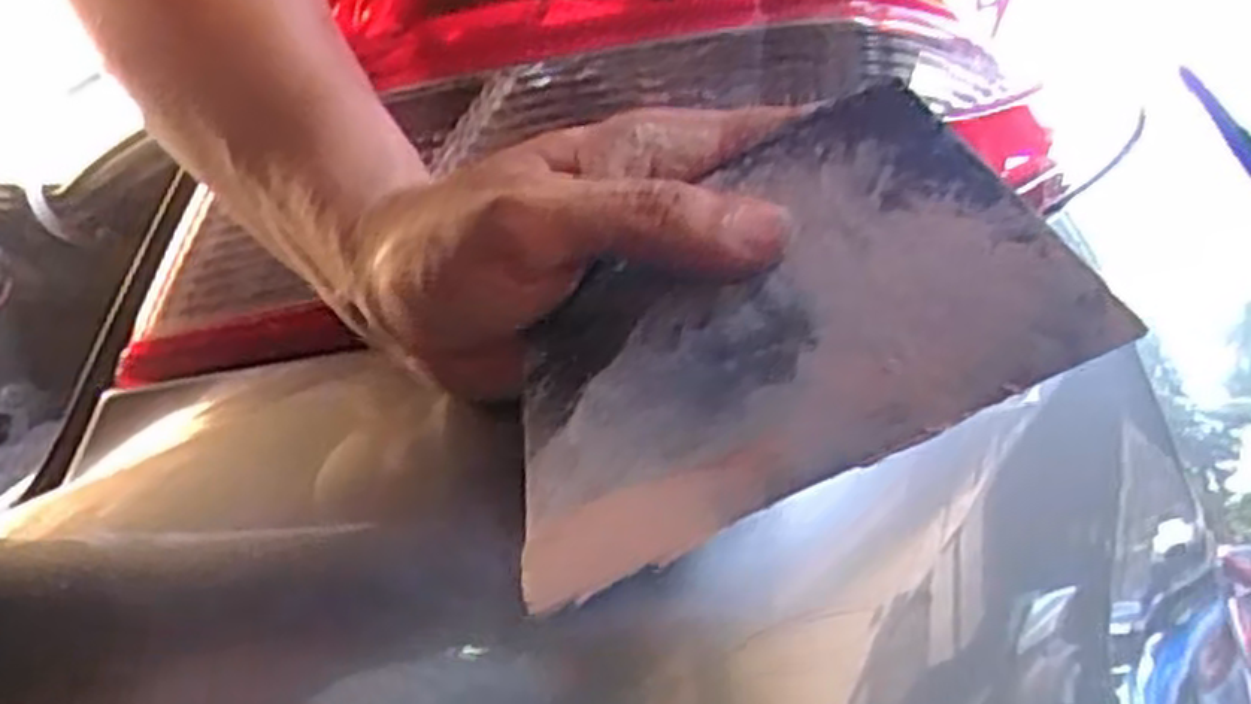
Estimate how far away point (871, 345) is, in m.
0.27
